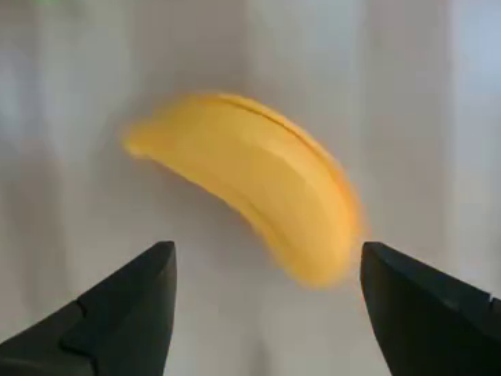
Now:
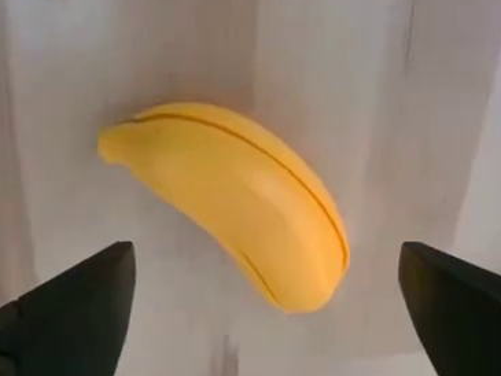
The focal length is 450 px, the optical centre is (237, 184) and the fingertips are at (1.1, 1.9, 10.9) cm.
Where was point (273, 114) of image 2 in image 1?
[272, 101]
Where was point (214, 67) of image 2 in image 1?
[215, 64]
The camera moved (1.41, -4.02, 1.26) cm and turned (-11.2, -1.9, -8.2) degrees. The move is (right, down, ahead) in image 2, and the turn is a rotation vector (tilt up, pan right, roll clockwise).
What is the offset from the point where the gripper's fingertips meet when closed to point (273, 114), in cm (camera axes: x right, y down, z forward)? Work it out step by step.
In image 1: (272, 101)
Lens distortion: small
Corrected for the turn = (272, 101) rotated by (11.2, 1.9, 8.2) degrees = (308, 13)
Disparity in y = 13 - 114 = -101 px
Pixels from centre = 13 - 184 = -171 px
Depth = (focal length * move down - pixels from centre * move ahead) / disparity = (450 * (-4.02) - (-171) * 1.26) / (-101) = (-1809 - (-215.46)) / (-101) = -1593.54 / (-101) = 15.8 cm
Right of the camera = (x - centre x) * depth / focal length = (273 - 237) * 15.8 / 450 = 1.3 cm
Down from the camera = (y - centre y) * depth / focal length = (114 - 184) * 15.8 / 450 = -2.5 cm
Offset = (right, down, depth) - fingertips = (1.3, -2.5, 15.8) - (1.1, 1.9, 10.9) = (0.2, -4.4, 4.9) cm
Between the fingers? no
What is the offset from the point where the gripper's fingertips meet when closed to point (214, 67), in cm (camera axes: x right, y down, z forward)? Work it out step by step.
In image 1: (215, 64)
Lens distortion: small
Corrected for the turn = (215, 64) rotated by (11.2, 1.9, 8.2) degrees = (254, -37)
Disparity in y = -37 - 67 = -104 px
Pixels from centre = -37 - 184 = -221 px
Depth = (focal length * move down - pixels from centre * move ahead) / disparity = (450 * (-4.02) - (-221) * 1.26) / (-104) = (-1809 - (-278.46)) / (-104) = -1530.54 / (-104) = 14.7 cm
Right of the camera = (x - centre x) * depth / focal length = (214 - 237) * 14.7 / 450 = -0.8 cm
Down from the camera = (y - centre y) * depth / focal length = (67 - 184) * 14.7 / 450 = -3.8 cm
Offset = (right, down, depth) - fingertips = (-0.8, -3.8, 14.7) - (1.1, 1.9, 10.9) = (-1.9, -5.7, 3.8) cm
Between the fingers? no
